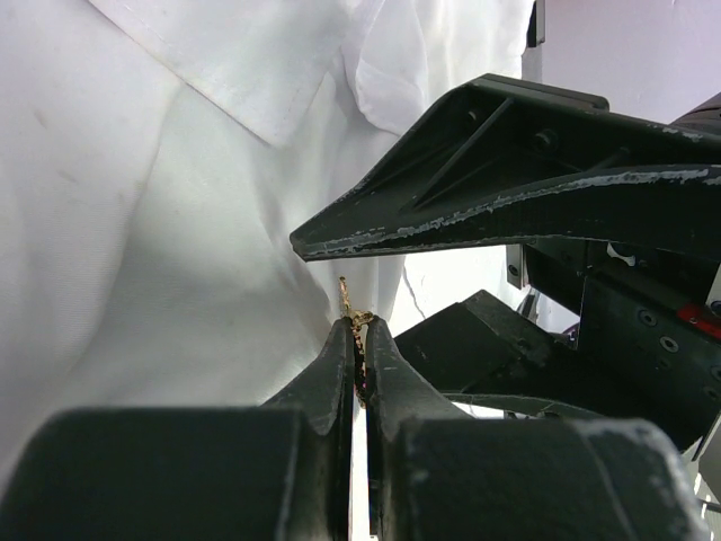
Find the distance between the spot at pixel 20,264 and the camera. ~91 mm.
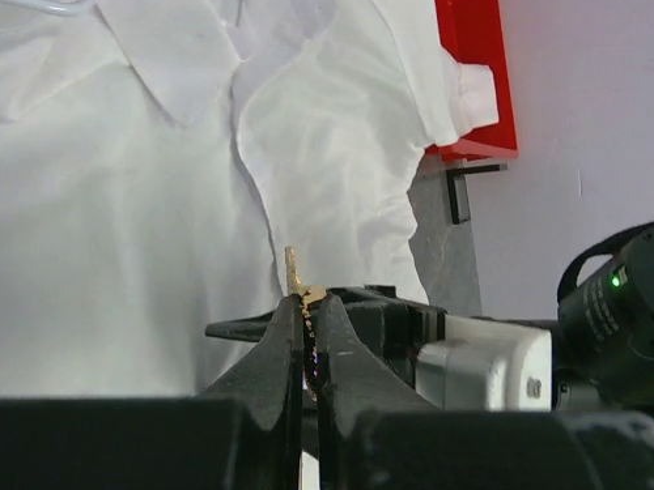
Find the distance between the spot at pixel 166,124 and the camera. ~266 mm.
